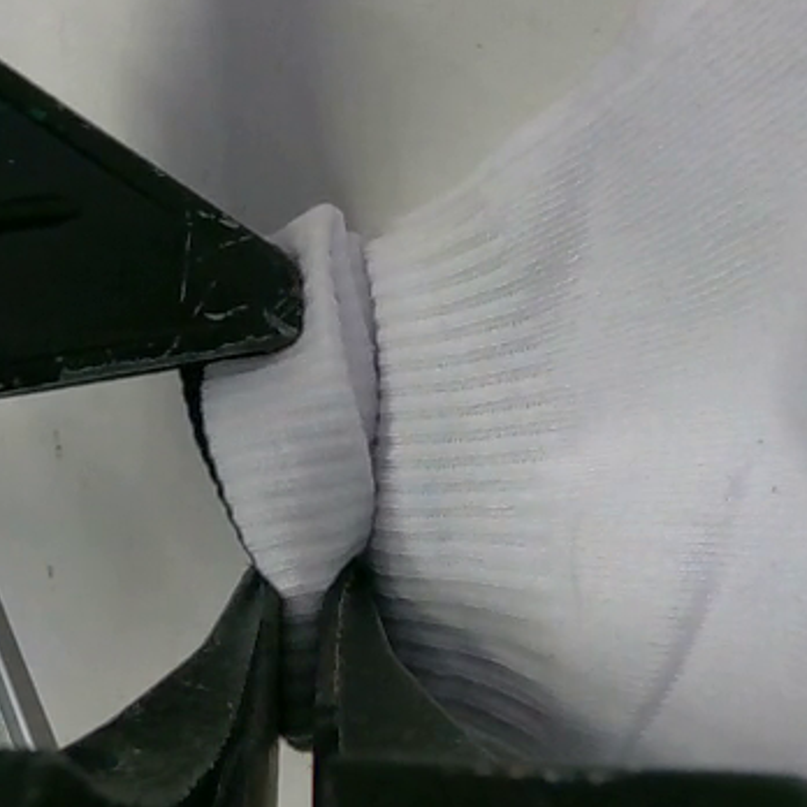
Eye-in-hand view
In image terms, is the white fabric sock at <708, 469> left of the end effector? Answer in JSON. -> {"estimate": false}
